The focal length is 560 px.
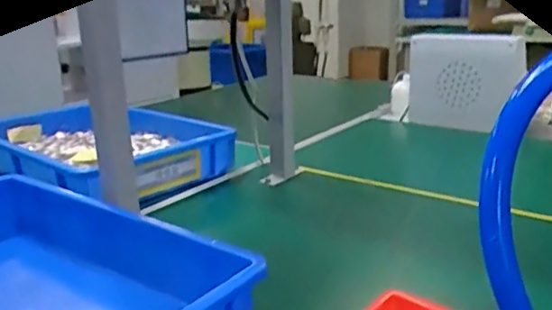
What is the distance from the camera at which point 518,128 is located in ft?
0.506

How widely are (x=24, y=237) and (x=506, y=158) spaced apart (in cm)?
64.9

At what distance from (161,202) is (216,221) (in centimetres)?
8.3

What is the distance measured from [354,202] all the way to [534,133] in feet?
1.879

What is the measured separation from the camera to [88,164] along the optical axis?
0.815 metres

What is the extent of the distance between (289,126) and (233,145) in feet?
0.338

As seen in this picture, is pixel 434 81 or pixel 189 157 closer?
pixel 189 157

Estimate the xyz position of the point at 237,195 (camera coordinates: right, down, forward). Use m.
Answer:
(-0.059, 0.062, 0.860)

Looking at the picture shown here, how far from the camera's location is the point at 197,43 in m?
2.012

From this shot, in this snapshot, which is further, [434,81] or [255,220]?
[434,81]

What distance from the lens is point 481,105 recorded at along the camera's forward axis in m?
1.161

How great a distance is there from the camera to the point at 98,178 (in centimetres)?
74.3

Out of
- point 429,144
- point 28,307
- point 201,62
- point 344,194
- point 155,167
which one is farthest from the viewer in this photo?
point 201,62

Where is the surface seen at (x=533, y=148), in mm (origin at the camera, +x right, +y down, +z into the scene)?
(570, -15, 1230)

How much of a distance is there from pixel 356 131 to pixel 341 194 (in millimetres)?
291

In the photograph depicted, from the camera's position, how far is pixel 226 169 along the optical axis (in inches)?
37.91

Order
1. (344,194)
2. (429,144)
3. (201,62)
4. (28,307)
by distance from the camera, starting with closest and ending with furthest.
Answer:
(28,307) → (344,194) → (429,144) → (201,62)

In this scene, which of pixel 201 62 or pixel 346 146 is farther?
pixel 201 62

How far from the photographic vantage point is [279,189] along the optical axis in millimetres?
895

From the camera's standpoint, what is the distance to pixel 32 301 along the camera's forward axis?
1.826ft

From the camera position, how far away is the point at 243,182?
2.948ft

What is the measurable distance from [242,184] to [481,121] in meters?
0.572

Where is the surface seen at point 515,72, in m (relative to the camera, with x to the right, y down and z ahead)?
(0.487, -0.168, 1.131)
